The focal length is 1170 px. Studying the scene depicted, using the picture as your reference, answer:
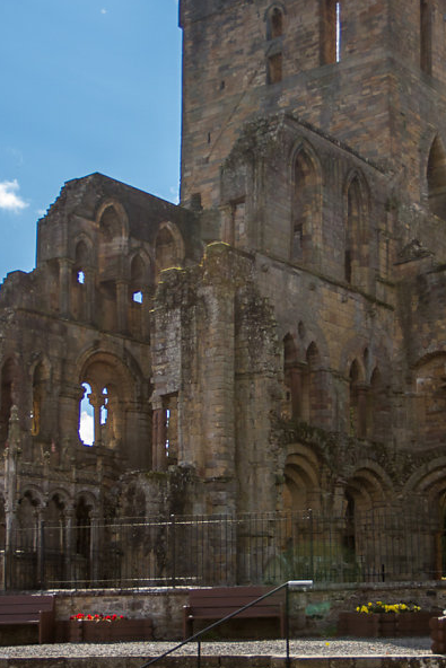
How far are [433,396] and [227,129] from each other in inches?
523

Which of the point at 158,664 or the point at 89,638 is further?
the point at 89,638

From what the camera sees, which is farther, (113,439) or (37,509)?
(113,439)

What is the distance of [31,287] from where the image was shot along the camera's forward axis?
31.6 m

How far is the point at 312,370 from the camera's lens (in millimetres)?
27050

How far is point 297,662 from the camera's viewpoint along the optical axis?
11527 millimetres

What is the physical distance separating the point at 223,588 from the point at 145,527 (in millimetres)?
5209

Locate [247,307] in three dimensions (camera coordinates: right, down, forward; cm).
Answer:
(53, -56, 2481)

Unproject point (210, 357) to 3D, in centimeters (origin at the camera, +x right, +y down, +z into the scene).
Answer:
(-26, 48, 2427)

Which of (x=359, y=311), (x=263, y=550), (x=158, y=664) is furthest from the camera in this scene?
(x=359, y=311)

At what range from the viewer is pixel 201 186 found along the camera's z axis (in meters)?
38.6

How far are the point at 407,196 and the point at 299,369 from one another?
9.04 metres

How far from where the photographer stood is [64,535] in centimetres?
2469

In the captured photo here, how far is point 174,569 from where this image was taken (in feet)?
63.3

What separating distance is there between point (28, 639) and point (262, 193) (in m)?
12.7

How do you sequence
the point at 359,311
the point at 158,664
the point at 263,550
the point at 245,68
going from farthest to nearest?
the point at 245,68 > the point at 359,311 > the point at 263,550 > the point at 158,664

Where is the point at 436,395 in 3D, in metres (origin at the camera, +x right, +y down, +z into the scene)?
(5.44, 1.57, 29.52)

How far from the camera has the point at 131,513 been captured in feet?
74.8

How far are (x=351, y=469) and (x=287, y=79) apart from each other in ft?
51.4

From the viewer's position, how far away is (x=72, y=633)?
17280 mm

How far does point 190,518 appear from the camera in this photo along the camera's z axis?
73.9 feet

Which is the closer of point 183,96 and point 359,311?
point 359,311

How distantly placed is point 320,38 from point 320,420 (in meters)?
15.0
